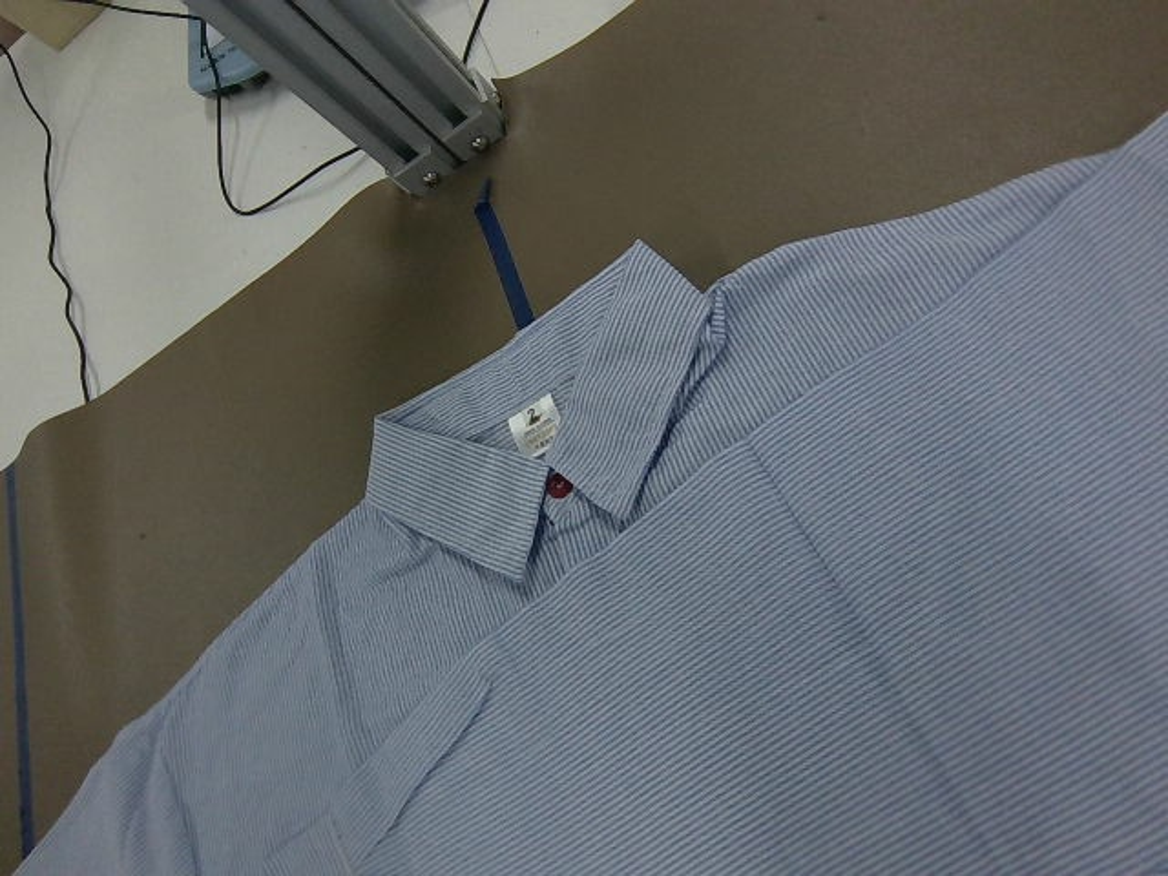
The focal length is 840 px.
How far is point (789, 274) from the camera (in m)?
0.35
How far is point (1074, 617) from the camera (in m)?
0.28
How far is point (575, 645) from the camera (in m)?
0.35
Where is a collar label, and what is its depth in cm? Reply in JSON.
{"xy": [533, 427], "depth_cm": 39.5}
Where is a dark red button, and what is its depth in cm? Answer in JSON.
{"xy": [557, 484], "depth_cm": 37.8}
